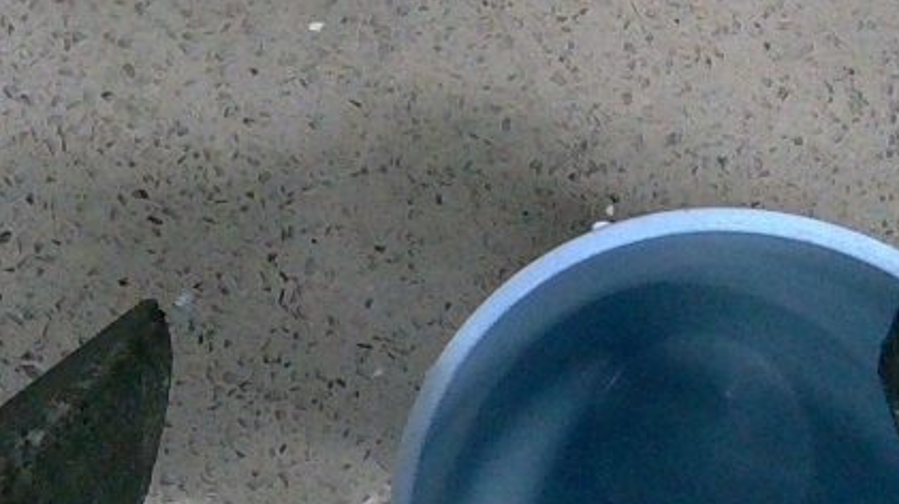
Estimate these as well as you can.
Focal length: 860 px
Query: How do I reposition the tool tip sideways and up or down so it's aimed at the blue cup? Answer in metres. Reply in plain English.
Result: Move 0.034 m right and 0.076 m down to align with the blue cup.
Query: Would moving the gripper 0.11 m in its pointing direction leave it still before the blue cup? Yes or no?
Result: No.
